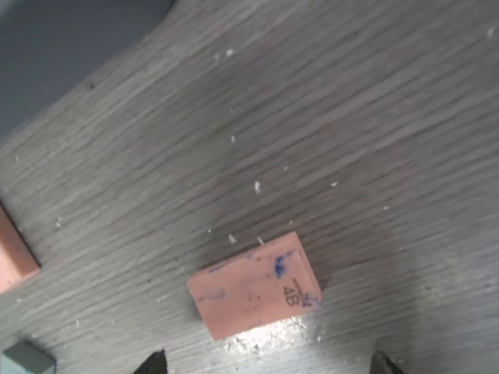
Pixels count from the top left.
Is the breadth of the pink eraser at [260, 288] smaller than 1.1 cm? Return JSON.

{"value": false}

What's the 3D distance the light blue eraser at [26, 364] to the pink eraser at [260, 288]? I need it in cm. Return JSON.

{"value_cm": 14.3}

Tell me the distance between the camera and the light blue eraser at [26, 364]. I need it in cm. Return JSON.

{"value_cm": 13.5}

